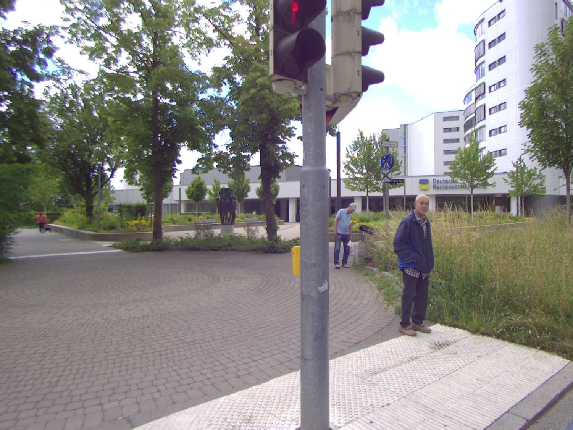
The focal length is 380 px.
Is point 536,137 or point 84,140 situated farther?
point 84,140

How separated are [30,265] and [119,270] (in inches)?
116

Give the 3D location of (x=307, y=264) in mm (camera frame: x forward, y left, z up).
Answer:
(10600, -592, -1332)

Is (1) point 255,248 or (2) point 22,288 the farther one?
(1) point 255,248

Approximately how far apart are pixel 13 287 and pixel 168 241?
10.3m

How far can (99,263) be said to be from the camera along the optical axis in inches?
428

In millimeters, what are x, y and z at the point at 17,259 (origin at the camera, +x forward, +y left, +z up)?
(12001, 8311, -1308)

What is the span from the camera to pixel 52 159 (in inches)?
883

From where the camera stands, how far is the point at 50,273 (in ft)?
30.8

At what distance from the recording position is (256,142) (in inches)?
532

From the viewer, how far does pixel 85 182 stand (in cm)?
2618

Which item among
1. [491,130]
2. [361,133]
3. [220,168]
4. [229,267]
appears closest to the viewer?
[229,267]

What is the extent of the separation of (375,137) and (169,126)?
601 inches

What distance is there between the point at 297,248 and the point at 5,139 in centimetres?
1007

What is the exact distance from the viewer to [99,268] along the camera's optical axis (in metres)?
10.0

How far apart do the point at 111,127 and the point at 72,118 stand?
1138 centimetres

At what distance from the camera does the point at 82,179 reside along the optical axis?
26306mm

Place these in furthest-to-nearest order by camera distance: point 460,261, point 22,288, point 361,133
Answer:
1. point 361,133
2. point 22,288
3. point 460,261

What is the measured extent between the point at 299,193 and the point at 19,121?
43.5 meters

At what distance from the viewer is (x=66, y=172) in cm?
2544

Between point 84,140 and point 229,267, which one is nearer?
point 229,267

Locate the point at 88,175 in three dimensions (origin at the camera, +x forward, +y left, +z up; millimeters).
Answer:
(26457, 13573, 2607)

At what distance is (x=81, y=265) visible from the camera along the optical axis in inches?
413
